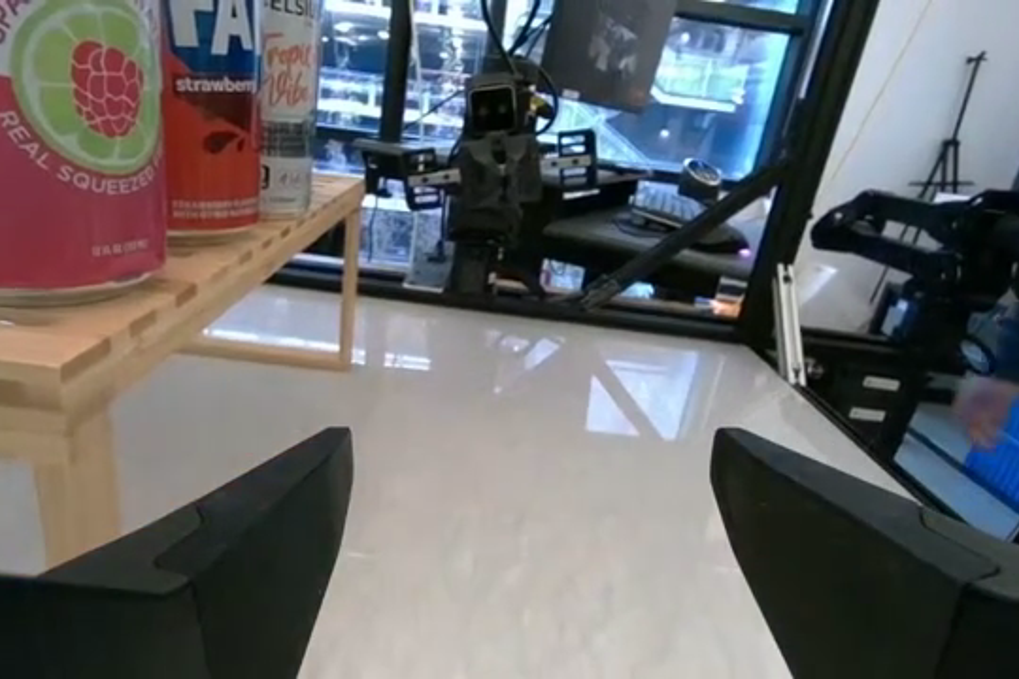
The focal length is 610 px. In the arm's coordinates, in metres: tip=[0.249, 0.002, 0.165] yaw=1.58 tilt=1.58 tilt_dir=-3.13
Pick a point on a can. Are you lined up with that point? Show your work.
Can: at (12, 134)
Where the gripper would land, going straight down: below the image
Offset right in the image: about -0.126 m
Offset up in the image: about 0.055 m
Image right, in the arm's axes = (cos(yaw), sin(yaw)) = (cos(1.58), sin(1.58)) = (-0.009, 1.000)
Image up, in the arm's axes = (-sin(yaw), cos(yaw)) = (-1.000, -0.009)
Move = offset right * image right + offset up * image up = -0.126 * (-0.009, 1.000) + 0.055 * (-1.000, -0.009) = (-0.054, -0.126) m
Target = tip + move = (0.249, 0.002) + (-0.054, -0.126) = (0.195, -0.124) m
Distance to move = sqrt((-0.054)^2 + (-0.126)^2) = 0.137 m
Lined up (within 0.02 m)? 0.137 >= 0.02, so no
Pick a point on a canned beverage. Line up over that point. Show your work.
Canned beverage: at (293, 48)
Where the gripper would land, going straight down: below the image
Offset right in the image: about -0.106 m
Offset up in the image: about 0.213 m
Image right, in the arm's axes = (cos(yaw), sin(yaw)) = (cos(1.58), sin(1.58)) = (-0.009, 1.000)
Image up, in the arm's axes = (-sin(yaw), cos(yaw)) = (-1.000, -0.009)
Move = offset right * image right + offset up * image up = -0.106 * (-0.009, 1.000) + 0.213 * (-1.000, -0.009) = (-0.212, -0.108) m
Target = tip + move = (0.249, 0.002) + (-0.212, -0.108) = (0.037, -0.106) m
Distance to move = sqrt((-0.212)^2 + (-0.108)^2) = 0.238 m
Lined up before the move (within 0.02 m)? 0.238 >= 0.02, so no
